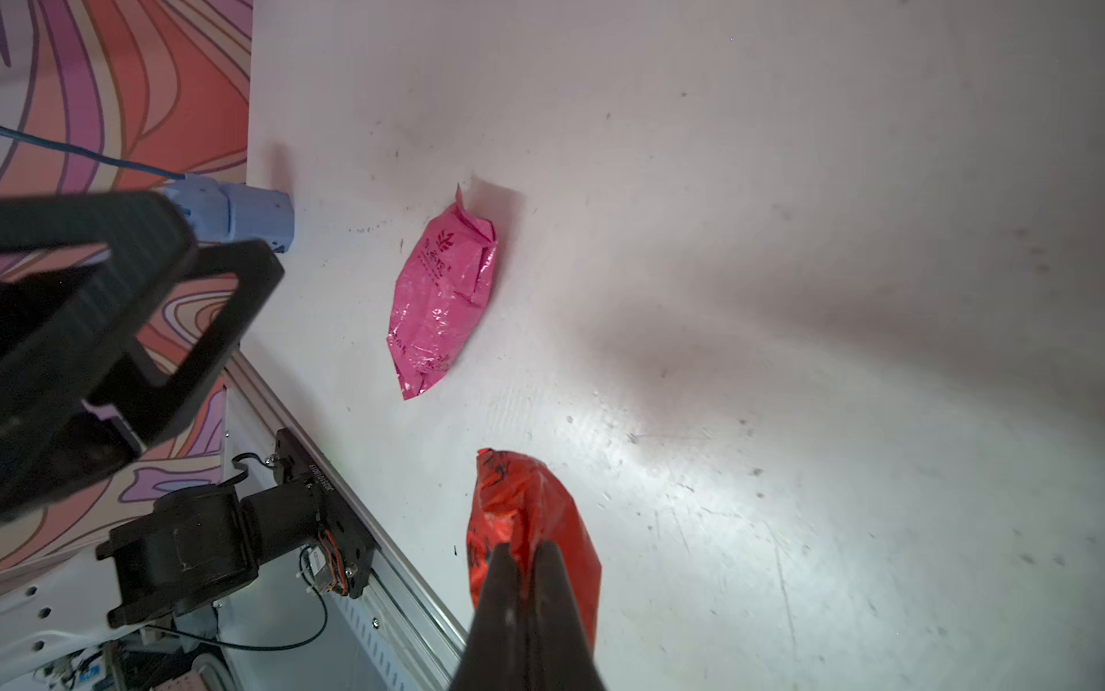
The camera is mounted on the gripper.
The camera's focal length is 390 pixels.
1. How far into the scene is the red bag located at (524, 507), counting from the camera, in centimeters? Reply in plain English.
The distance from the camera to the red bag located at (524, 507) is 9.6 centimeters.
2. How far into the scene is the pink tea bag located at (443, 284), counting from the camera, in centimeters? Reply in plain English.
The distance from the camera to the pink tea bag located at (443, 284) is 23.4 centimeters.
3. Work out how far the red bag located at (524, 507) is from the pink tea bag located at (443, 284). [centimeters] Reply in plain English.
The vector from the red bag located at (524, 507) to the pink tea bag located at (443, 284) has a length of 16.5 centimeters.
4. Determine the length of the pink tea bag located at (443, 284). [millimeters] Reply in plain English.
The actual length of the pink tea bag located at (443, 284) is close to 116 millimeters.
